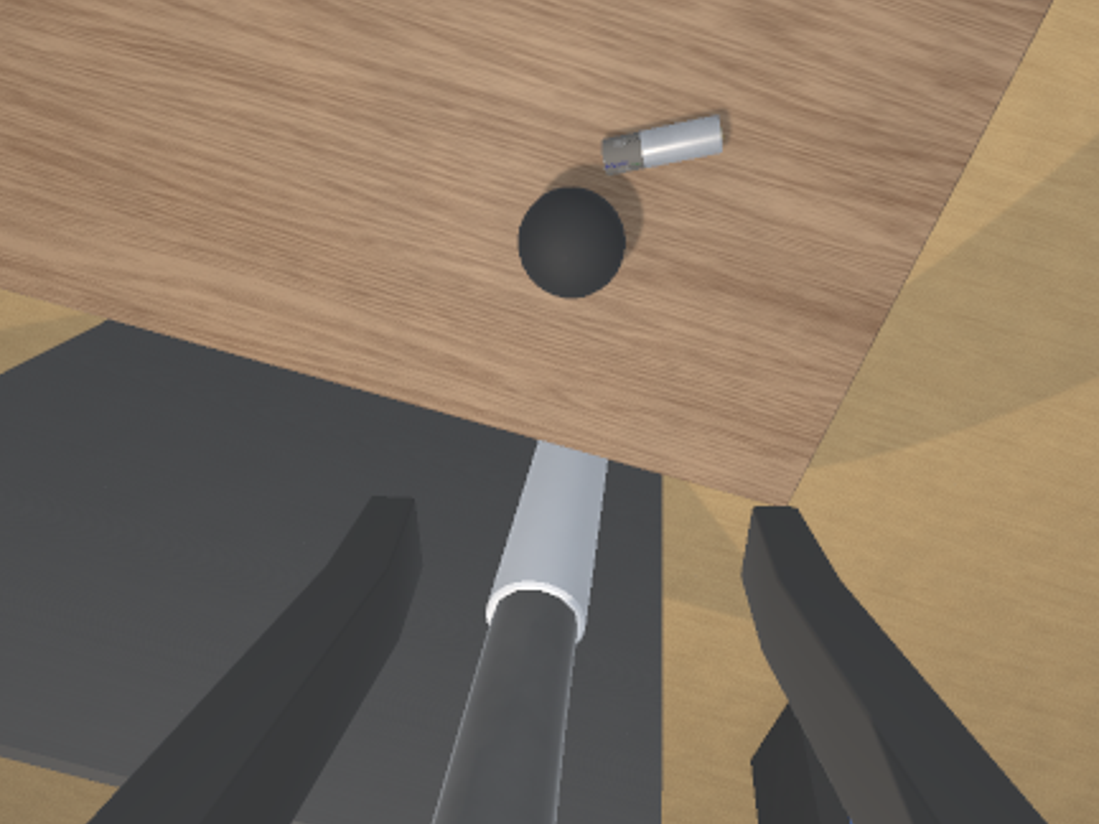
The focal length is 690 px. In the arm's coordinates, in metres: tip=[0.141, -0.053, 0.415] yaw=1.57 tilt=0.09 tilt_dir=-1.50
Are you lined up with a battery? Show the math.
Battery: pixel (662, 146)
Spot straight below the gripper: (638, 192)
Error right in the image ≈ 0.013 m
Error up in the image ≈ 0.030 m
Image right, in the arm's axes = (cos(yaw), sin(yaw)) = (cos(1.57), sin(1.57)) = (0.001, 1.000)
Image up, in the arm's axes = (-sin(yaw), cos(yaw)) = (-1.000, 0.001)
Move = error right × image right + error up × image up = 0.013 × (0.001, 1.000) + 0.030 × (-1.000, 0.001) = (-0.030, 0.013) m
Goal = tip + move = (0.141, -0.053) + (-0.030, 0.013) = (0.111, -0.040) m
Length of the move = √((-0.030)² + 0.013²) = 0.033 m
Lined up (within 0.02 m)? 0.033 ≥ 0.02, so no
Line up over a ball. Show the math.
Ball: pixel (571, 242)
Spot straight below the gripper: (638, 192)
Error right in the image ≈ -0.035 m
Error up in the image ≈ -0.017 m
Image right, in the arm's axes = (cos(yaw), sin(yaw)) = (cos(1.57), sin(1.57)) = (0.001, 1.000)
Image up, in the arm's axes = (-sin(yaw), cos(yaw)) = (-1.000, 0.001)
Move = error right × image right + error up × image up = -0.035 × (0.001, 1.000) + (-0.017) × (-1.000, 0.001) = (0.017, -0.035) m
Goal = tip + move = (0.141, -0.053) + (0.017, -0.035) = (0.158, -0.088) m
Length of the move = √(0.017² + (-0.035)²) = 0.039 m
Already lined up (within 0.02 m)? 0.039 ≥ 0.02, so no
